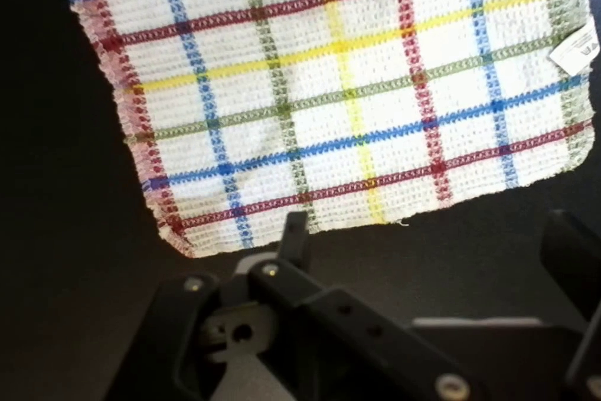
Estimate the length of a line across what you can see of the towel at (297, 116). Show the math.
True span ≈ 29.0 cm
Endpoints: (118, 116), (593, 116)
Span in the image = 593 − 118 = 475 px
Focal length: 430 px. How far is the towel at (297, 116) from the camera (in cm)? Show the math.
Distance = focal length × true span / span in the image = 430 × 29.0 / 475 = 26.3 cm
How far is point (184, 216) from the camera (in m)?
0.273
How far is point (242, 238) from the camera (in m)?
0.279
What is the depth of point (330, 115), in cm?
26.3
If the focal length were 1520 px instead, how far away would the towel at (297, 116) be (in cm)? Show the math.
Distance = focal length × true span / span in the image = 1520 × 29.0 / 475 = 92.8 cm
